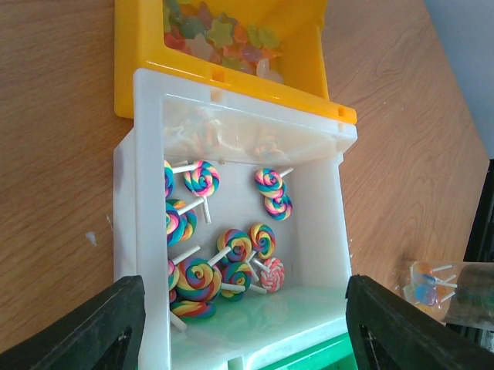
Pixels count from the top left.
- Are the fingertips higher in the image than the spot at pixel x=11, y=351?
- yes
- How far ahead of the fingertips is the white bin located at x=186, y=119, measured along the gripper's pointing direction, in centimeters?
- approximately 7.1cm
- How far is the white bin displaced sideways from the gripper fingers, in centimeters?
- 2.9cm left
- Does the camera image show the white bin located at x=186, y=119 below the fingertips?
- no
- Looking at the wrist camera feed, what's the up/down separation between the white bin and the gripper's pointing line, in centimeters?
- 4.0cm up
